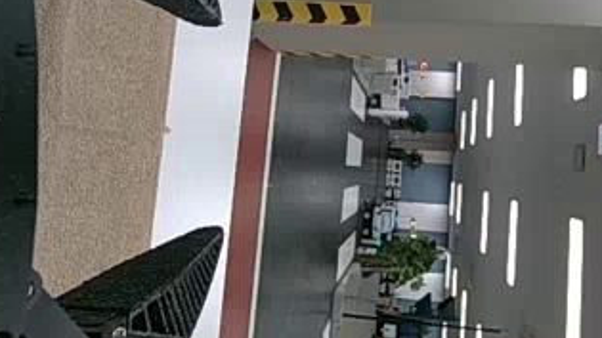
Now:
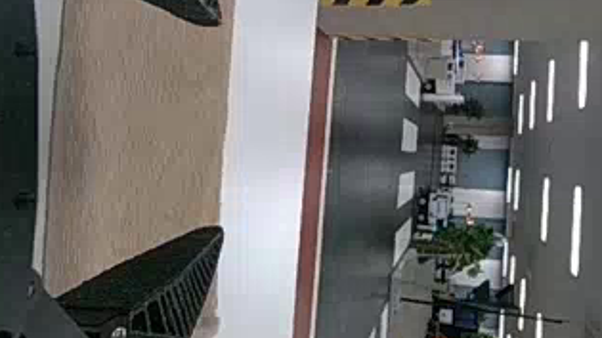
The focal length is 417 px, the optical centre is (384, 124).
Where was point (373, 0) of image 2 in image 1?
[316, 19]
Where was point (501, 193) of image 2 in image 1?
[444, 207]
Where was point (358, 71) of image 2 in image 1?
[302, 85]
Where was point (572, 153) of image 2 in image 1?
[509, 168]
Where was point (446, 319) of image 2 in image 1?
[389, 335]
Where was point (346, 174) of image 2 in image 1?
[288, 188]
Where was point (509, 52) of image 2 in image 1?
[452, 69]
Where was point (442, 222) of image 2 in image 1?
[386, 236]
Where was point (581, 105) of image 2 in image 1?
[517, 123]
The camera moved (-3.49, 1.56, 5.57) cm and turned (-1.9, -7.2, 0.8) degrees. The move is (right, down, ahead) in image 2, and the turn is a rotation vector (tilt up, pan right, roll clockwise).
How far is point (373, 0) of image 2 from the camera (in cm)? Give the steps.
Same point in image 1: (316, 19)
Lens distortion: small
Corrected for the turn = (316, 19) rotated by (1.9, 7.2, -0.8) degrees = (367, 6)
Parallax in x = 367 − 373 = -6 px, too small to triangulate
Depth by eye ≈ 224.8 cm
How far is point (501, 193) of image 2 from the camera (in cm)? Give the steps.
Same point in image 1: (444, 207)
Lens distortion: small
Corrected for the turn = (444, 207) rotated by (1.9, 7.2, -0.8) degrees = (499, 193)
Parallax in x = 499 − 501 = -2 px, too small to triangulate
Depth by eye ≈ 1026.7 cm
